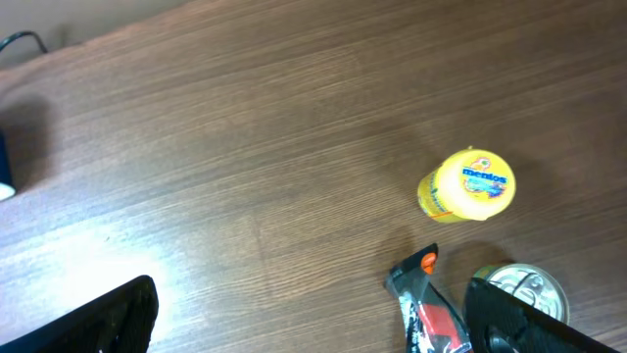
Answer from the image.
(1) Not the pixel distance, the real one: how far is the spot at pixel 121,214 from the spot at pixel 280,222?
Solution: ~185 mm
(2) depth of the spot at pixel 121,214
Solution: ~364 mm
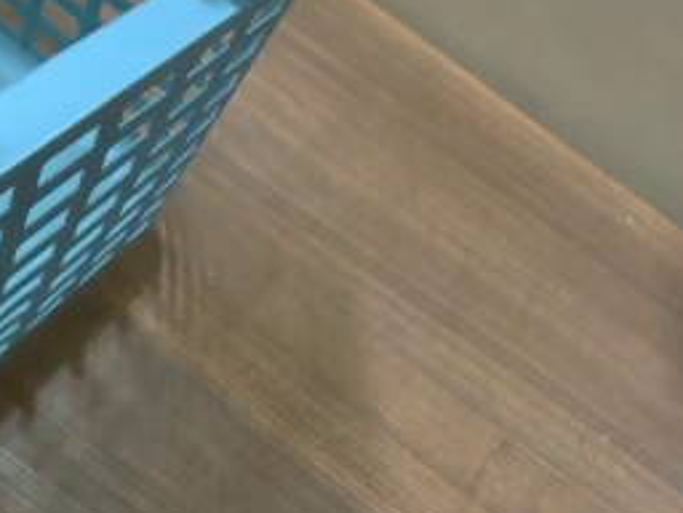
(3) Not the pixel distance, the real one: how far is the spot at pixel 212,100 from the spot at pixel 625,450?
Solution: ~363 mm
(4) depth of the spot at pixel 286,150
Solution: ~587 mm
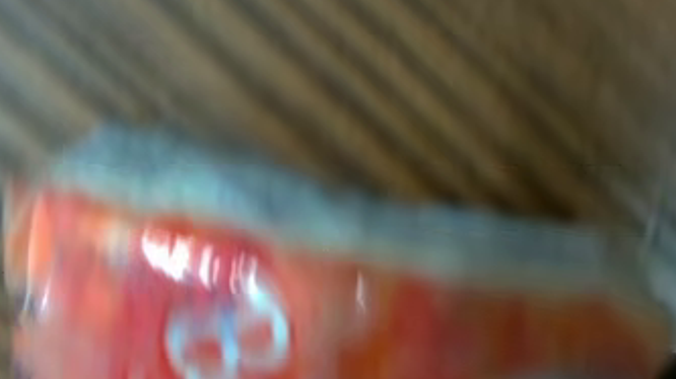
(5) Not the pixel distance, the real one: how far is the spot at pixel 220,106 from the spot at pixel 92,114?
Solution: ~19 mm
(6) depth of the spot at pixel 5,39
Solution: ~92 mm
